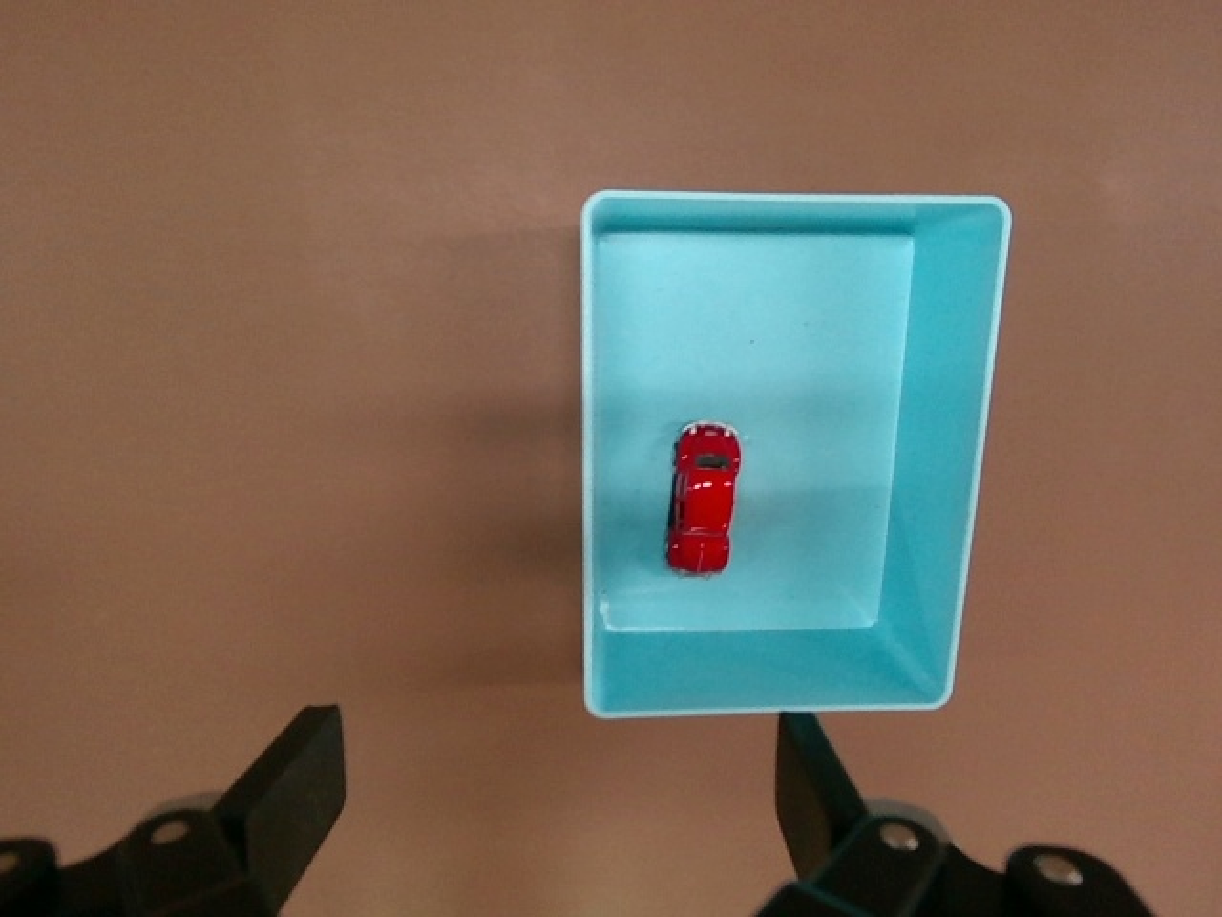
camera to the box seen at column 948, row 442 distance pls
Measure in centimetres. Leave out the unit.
47.1
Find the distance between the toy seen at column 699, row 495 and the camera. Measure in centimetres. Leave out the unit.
49.8
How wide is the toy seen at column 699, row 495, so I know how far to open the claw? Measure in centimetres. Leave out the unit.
4.2
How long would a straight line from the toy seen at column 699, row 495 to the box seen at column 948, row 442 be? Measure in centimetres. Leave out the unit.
16.2
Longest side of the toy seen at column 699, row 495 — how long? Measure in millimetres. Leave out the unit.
105
